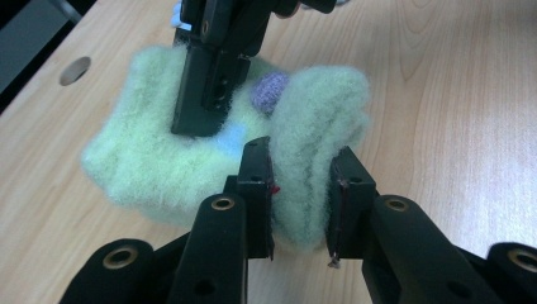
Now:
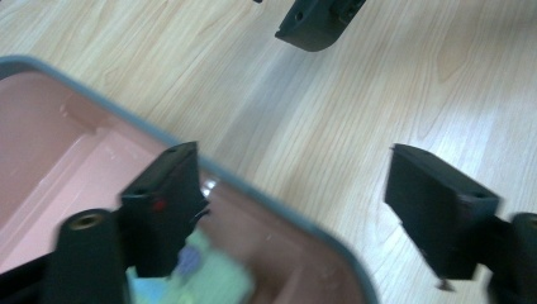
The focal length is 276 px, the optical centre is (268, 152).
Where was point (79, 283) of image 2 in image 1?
on the gripper
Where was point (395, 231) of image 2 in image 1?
out of view
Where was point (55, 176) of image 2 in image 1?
out of view
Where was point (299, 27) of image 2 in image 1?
moved
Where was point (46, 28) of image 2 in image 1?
out of view
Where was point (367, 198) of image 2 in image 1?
out of view
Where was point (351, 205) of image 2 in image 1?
out of view
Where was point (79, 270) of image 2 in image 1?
on the gripper
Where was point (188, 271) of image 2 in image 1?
out of view
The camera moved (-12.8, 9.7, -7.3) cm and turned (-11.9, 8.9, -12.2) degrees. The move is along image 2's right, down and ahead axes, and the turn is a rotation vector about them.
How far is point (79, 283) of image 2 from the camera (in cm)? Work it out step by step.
Same point in image 1: it moves with the camera, so can't triangulate
Depth ≈ 4.9 cm
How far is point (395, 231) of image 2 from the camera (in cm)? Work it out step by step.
Same point in image 1: out of view, so can't triangulate
Depth ≈ 19.9 cm
